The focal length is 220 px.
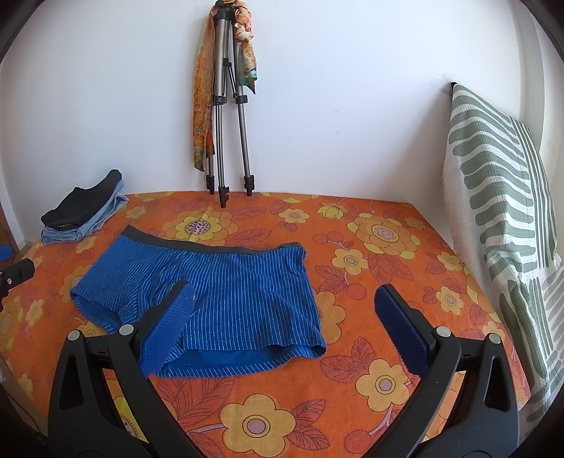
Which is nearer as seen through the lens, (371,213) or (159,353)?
(159,353)

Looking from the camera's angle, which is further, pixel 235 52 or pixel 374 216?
pixel 374 216

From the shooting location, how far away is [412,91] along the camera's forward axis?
42.6 centimetres

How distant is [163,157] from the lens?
1.723 feet

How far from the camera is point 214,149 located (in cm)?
48.2

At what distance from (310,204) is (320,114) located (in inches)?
8.96

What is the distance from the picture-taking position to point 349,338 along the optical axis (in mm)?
237

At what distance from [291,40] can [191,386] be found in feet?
2.139

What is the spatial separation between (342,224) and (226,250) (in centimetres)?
25.7

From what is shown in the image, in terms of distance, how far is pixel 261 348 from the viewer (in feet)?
0.726

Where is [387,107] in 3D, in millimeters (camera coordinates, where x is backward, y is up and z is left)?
(-460, 297, -270)

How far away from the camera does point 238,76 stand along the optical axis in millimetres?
389

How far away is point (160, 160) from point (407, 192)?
2.396 ft

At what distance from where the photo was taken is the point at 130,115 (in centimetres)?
44.7

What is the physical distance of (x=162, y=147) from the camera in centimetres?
50.8

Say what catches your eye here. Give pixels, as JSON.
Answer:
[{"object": "green striped pillow", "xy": [501, 211]}]

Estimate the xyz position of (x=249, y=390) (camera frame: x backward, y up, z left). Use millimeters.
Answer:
(-177, -177, 35)

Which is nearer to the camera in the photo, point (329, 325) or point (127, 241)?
point (329, 325)
